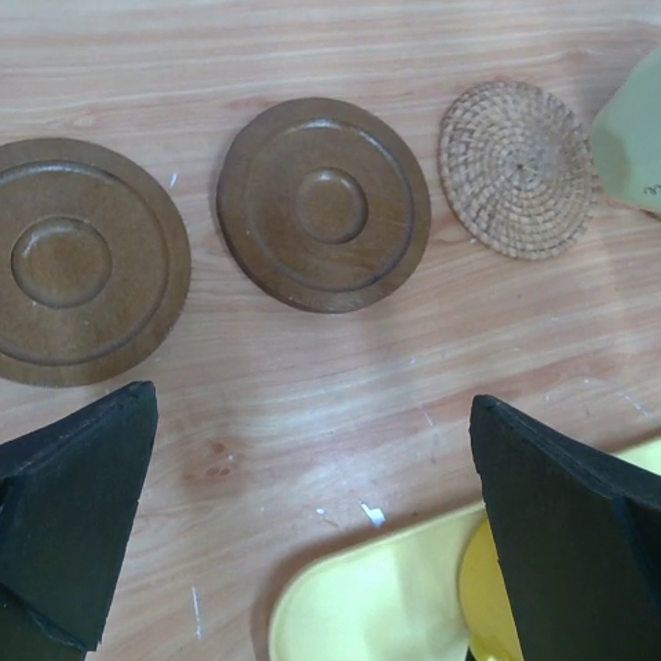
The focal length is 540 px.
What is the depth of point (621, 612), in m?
0.07
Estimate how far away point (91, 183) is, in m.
0.24
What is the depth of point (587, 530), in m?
0.09
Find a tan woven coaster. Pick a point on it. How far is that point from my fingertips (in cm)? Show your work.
Where the fingertips would meet: at (311, 402), depth ≈ 14.9 cm
Tan woven coaster: at (518, 175), depth ≈ 30.6 cm
Forward = object depth - fingertip depth = 30.6 - 14.9 = 15.7 cm
Right of the fingertips ≈ 11.8 cm
Down from the fingertips ≈ -11.0 cm
Straight-line distance = sqrt(forward^2 + right^2 + down^2) = sqrt(15.7^2 + 11.8^2 + (-11.0)^2) = 22.5 cm
